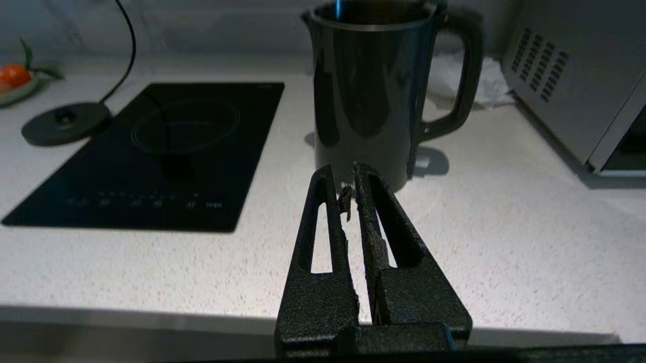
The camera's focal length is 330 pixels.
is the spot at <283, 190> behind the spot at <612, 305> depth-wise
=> Yes.
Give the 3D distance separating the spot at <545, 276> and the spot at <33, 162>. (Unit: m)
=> 0.744 m
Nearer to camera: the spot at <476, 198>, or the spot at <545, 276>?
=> The spot at <545, 276>, I think.
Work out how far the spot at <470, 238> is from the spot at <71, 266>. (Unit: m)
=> Approximately 0.460 m.
